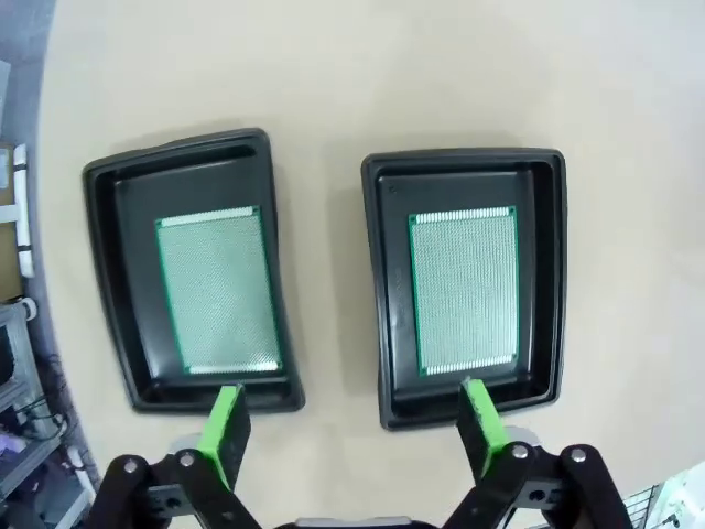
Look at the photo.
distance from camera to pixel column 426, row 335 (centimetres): 28.5
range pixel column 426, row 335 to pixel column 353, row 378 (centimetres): 6.4
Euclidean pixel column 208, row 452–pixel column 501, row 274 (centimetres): 23.8
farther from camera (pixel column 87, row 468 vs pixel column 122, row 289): pixel column 87, row 468
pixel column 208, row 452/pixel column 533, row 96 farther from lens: pixel column 533, row 96
